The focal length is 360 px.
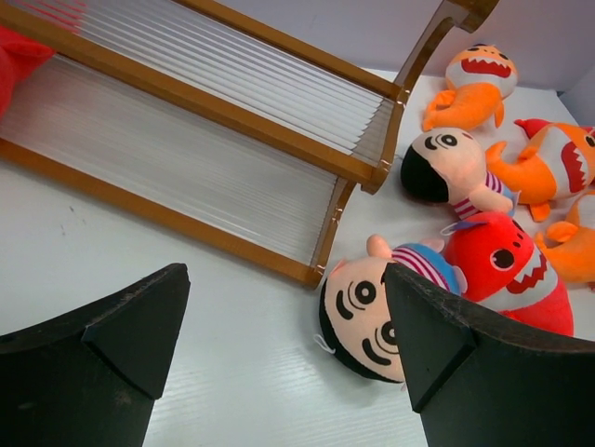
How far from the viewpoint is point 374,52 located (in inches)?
25.62

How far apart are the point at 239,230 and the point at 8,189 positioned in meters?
0.238

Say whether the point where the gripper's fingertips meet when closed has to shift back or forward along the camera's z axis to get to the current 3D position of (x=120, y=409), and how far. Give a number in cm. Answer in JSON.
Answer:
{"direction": "back", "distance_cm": 5.5}

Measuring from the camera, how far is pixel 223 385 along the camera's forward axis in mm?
336

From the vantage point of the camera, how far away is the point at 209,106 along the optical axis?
30.2 cm

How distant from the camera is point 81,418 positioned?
0.078 meters

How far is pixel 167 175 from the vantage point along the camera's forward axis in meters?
0.428

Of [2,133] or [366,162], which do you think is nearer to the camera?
[366,162]

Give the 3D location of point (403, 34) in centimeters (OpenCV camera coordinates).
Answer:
(18.2, -33.8, 63.1)

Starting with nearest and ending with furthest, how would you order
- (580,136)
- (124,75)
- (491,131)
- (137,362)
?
(137,362) → (124,75) → (580,136) → (491,131)

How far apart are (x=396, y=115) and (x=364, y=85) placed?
68 millimetres

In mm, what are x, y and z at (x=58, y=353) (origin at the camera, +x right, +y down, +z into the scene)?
(-47, 24, 70)

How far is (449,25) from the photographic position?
11.04 inches

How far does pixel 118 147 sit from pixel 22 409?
421 mm

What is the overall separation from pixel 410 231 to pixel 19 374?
18.80 inches

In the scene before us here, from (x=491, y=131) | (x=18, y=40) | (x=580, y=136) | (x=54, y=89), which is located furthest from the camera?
(x=491, y=131)

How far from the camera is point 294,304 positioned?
1.296 ft

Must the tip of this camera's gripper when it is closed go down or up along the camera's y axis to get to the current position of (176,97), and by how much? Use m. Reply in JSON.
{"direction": "up", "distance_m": 0.124}

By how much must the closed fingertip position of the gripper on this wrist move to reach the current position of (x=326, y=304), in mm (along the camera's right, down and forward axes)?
(32, 57, 207)

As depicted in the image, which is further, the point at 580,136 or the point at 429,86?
the point at 429,86

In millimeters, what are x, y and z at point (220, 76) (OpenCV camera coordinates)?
(-74, -141, 338)

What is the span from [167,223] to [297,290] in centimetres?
15.5

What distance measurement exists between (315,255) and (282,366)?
123 mm

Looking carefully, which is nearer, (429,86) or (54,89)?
(54,89)

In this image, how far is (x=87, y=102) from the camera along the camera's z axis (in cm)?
44.8

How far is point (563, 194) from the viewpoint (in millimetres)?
562

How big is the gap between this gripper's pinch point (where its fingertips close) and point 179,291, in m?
0.042
